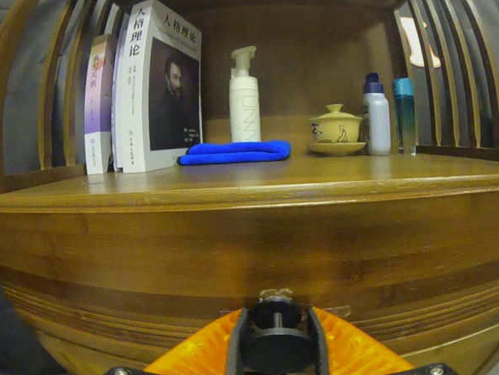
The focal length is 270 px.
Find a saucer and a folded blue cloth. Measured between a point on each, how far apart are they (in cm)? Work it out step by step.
Saucer: at (338, 150), depth ≈ 36.2 cm
Folded blue cloth: at (236, 152), depth ≈ 33.7 cm
Gap in the image plane ≈ 13.6 cm
Depth gap = 36.2 − 33.7 = 2.5 cm
Total distance = √(gap in the image plane² + depth gap²) = √(13.6² + 2.5²) = 13.8 cm
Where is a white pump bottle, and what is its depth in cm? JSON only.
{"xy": [243, 100], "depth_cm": 36.0}
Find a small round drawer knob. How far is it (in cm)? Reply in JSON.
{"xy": [277, 346], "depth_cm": 10.7}
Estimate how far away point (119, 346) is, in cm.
14.7
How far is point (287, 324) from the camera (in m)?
0.134
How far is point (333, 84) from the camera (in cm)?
46.0
